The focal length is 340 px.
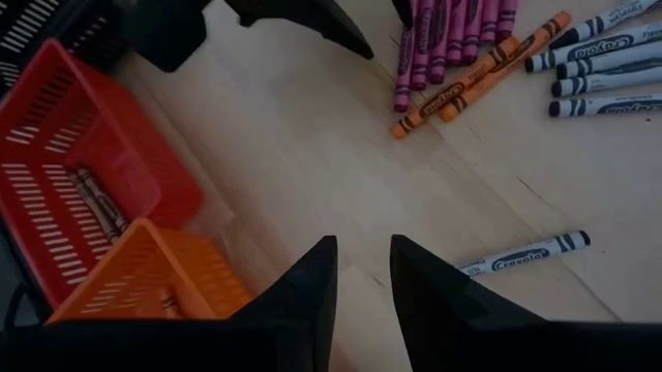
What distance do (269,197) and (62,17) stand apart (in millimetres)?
263

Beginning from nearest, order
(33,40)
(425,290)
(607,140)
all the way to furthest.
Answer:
(425,290)
(607,140)
(33,40)

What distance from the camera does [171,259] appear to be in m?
0.185

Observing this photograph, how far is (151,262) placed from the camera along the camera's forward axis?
22.8 centimetres

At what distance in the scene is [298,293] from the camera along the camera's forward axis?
6.7 cm

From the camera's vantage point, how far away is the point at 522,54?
185mm

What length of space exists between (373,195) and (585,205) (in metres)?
0.114

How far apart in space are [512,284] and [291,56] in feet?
0.661

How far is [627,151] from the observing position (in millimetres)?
173

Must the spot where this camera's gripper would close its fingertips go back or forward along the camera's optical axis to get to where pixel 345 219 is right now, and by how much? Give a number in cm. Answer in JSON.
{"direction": "forward", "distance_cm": 10.8}

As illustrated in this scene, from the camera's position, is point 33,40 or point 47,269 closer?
point 47,269

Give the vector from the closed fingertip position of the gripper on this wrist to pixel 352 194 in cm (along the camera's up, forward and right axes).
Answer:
(1.4, 10.8, 0.2)

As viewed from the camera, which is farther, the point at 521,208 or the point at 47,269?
the point at 47,269

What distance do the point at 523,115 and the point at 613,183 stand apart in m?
0.057

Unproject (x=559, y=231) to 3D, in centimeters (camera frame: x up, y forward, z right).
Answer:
(-2.4, 18.0, 12.2)

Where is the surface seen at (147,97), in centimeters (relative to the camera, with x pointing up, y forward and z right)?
(7.4, 27.5, -15.2)

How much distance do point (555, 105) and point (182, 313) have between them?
0.274 metres

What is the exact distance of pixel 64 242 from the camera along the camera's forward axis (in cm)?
24.3

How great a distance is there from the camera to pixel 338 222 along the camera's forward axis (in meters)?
0.218

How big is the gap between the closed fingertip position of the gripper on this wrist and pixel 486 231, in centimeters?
11.3

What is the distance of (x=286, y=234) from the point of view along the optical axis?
0.752ft

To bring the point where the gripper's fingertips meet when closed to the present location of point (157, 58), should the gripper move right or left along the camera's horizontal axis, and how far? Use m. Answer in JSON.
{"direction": "left", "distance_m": 0.093}

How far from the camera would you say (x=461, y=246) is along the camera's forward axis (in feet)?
0.639

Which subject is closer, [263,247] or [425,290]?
[425,290]

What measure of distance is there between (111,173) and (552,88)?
0.323 m

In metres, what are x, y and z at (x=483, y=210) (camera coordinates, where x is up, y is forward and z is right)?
(-0.013, 0.192, 0.086)

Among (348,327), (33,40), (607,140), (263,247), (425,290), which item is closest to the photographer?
(425,290)
